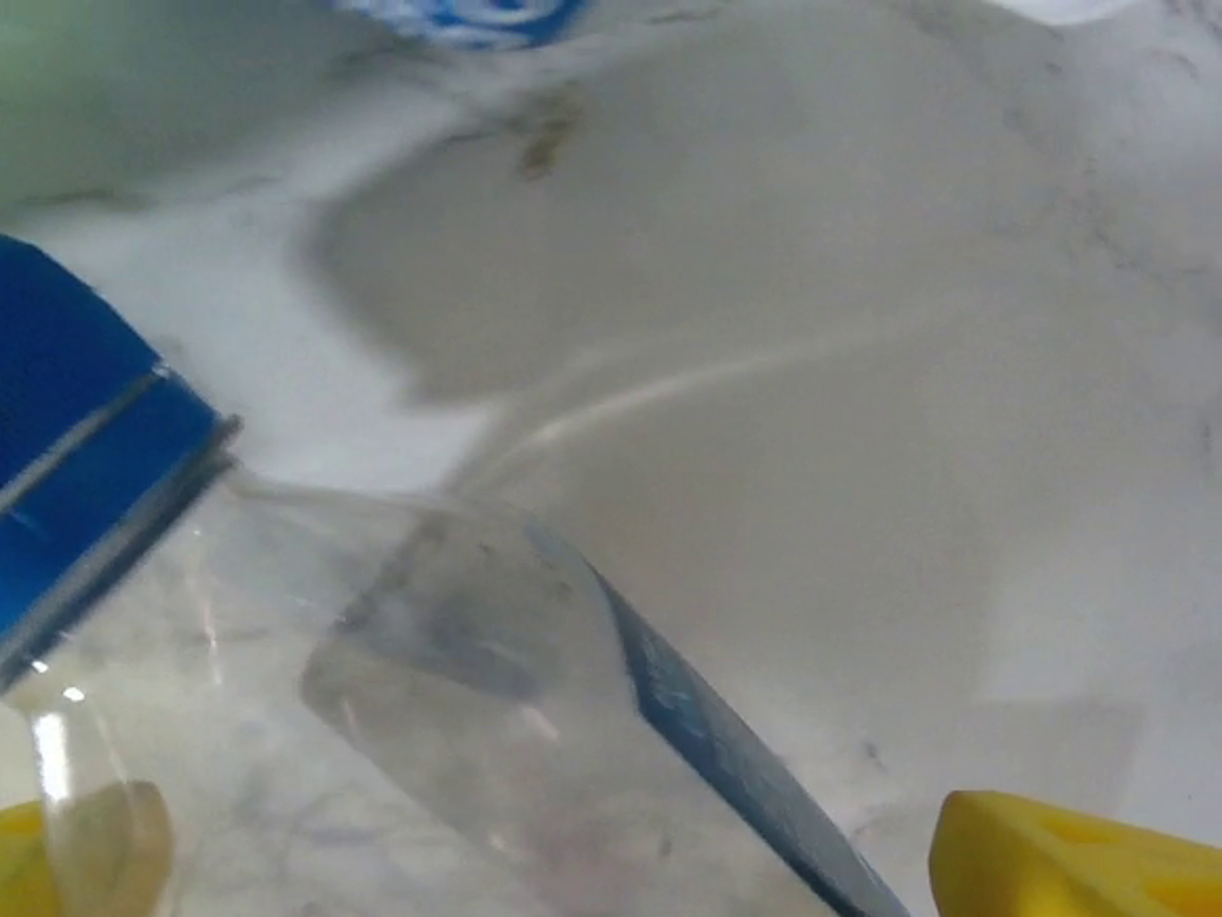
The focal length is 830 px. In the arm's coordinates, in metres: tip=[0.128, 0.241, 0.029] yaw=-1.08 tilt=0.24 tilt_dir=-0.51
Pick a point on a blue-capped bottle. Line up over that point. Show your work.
Blue-capped bottle: at (569, 833)
Where the gripper would land: (523, 738)
Offset right in the picture ~ 0.007 m
Offset up in the picture ~ -0.017 m
Picture right, in the arm's axes = (cos(yaw), sin(yaw)) = (cos(-1.08), sin(-1.08)) = (0.471, -0.882)
Picture up, in the arm's axes = (-sin(yaw), cos(yaw)) = (0.882, 0.471)
Move = offset right * picture right + offset up * picture up = 0.007 * (0.471, -0.882) + (-0.017) * (0.882, 0.471) = (-0.012, -0.014) m
Goal = tip + move = (0.128, 0.241) + (-0.012, -0.014) = (0.116, 0.227) m
Distance to move = sqrt((-0.012)**2 + (-0.014)**2) = 0.018 m
Lined up already (within 0.02 m)? 0.018 < 0.02, so yes
